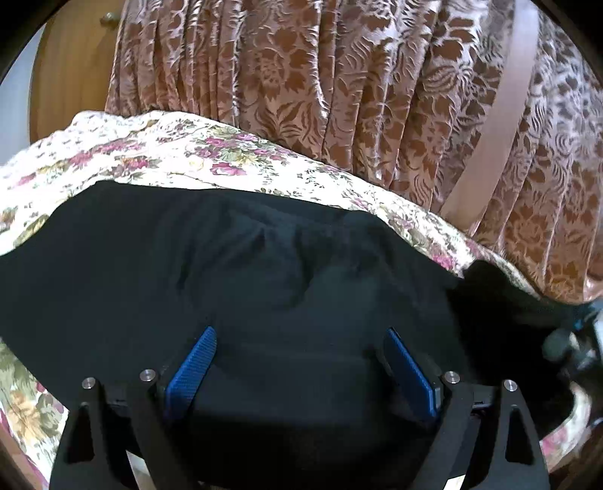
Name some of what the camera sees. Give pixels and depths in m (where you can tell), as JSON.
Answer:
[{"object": "floral bedspread", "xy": [158, 151], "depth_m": 0.313}, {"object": "wooden door", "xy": [72, 64]}]

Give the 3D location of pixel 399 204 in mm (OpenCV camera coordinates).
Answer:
(201, -117, 424)

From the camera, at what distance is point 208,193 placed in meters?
0.189

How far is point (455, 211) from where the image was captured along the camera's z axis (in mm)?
481

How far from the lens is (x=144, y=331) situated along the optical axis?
0.102 meters

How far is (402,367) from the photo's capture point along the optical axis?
0.083 m

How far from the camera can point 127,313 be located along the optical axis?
0.344ft

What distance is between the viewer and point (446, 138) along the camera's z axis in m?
0.366

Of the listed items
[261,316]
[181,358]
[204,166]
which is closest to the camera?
[181,358]

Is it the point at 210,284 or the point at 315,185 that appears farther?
the point at 315,185

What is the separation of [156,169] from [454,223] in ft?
2.138

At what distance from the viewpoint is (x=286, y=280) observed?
0.507 feet

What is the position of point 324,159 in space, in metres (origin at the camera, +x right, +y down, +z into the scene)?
(0.061, -0.251, 0.522)

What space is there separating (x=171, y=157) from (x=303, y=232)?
0.287 meters

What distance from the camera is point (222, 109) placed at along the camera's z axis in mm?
457

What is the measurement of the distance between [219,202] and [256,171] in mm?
186

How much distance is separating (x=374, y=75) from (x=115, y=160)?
1.659 ft
